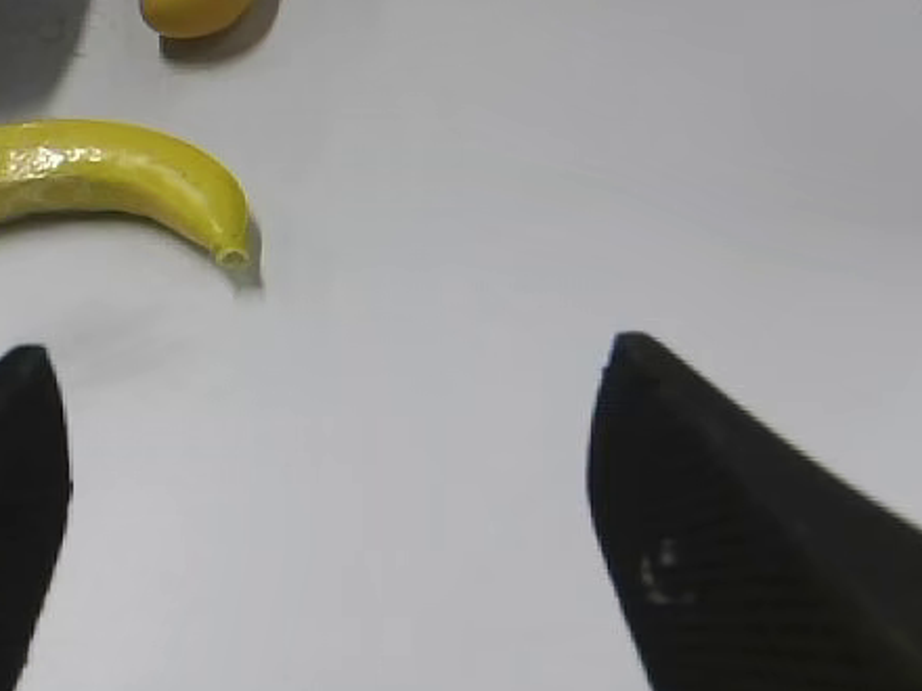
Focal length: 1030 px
**Question:** The banana at [17, 210]: how far in front of the fingers, along the direction the hand points? Roughly is fine. Use a full sentence.
**Answer:** The axial distance from the jaws to the banana at [17, 210] is 11 inches.

**Question:** How much left-right adjustment before the fingers are lined up with the banana at [17, 210]? Roughly is fine. Use a full sentence.
**Answer:** To be in line with the banana at [17, 210], the fingertips should slide 5 inches to the left.

